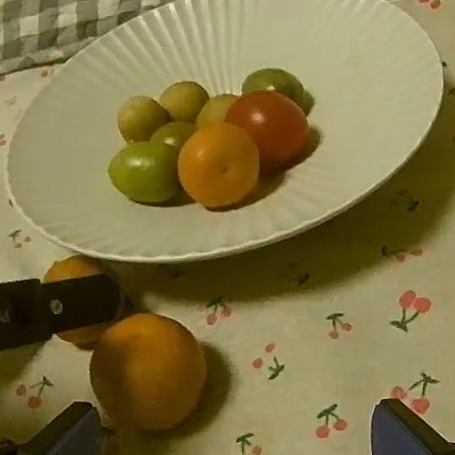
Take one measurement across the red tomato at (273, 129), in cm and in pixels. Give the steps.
Actual size ≈ 3.7 cm
Edges: (248, 93), (294, 159)
Size in the image = √((294 − 248)² + (159 − 93)²) = 80 px
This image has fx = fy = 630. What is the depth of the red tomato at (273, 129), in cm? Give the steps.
Depth = focal length × actual size / size in the image = 630 × 3.7 / 80 = 29.1 cm
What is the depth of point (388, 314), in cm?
23.5
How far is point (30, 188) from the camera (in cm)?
28.1
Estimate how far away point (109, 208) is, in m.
0.281
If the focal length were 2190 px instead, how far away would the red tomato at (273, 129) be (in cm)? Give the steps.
Depth = focal length × actual size / size in the image = 2190 × 3.7 / 80 = 101.3 cm
